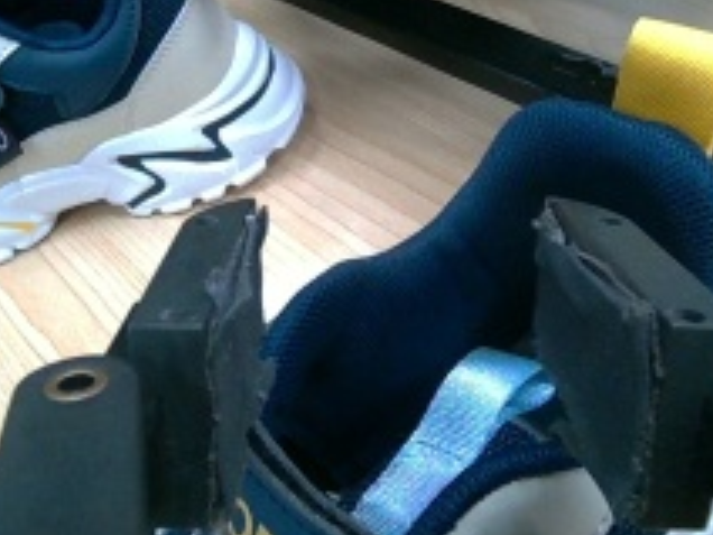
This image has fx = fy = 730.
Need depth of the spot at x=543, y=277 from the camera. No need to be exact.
The camera is 97mm from the spot at x=543, y=277.

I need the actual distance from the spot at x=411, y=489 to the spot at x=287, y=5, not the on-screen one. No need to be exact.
Roughly 289mm in a straight line.

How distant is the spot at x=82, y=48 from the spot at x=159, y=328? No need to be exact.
approx 198mm

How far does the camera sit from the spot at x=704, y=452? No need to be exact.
Around 73mm.

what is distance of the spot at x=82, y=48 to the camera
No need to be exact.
236mm.

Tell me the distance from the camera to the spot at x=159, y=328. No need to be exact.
I'd estimate 69mm.

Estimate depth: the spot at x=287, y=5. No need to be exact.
372mm.

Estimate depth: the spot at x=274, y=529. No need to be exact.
Roughly 102mm from the viewpoint.

